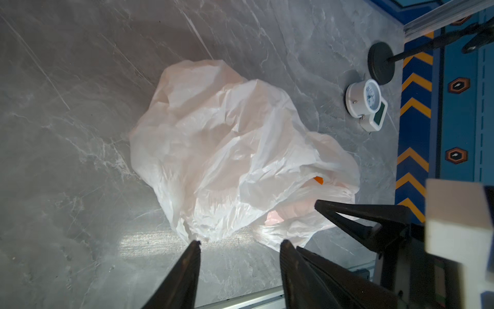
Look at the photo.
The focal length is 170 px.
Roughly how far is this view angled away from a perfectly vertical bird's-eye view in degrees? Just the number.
26
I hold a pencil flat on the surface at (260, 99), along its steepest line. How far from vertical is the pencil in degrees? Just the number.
61
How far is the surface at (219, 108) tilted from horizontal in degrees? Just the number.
5
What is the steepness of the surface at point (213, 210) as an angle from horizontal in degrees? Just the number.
20
